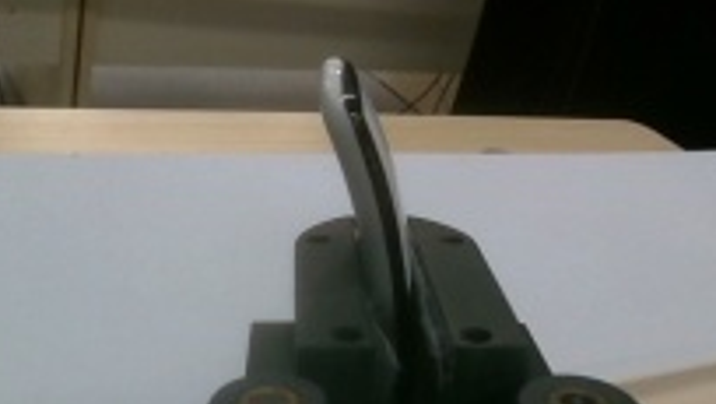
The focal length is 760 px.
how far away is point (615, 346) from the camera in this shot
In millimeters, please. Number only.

406

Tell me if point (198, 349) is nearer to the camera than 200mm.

no

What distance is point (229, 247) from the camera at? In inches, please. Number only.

15.2

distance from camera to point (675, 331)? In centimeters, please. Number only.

43.3

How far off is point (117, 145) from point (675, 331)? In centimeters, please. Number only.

35.0

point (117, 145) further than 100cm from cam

no

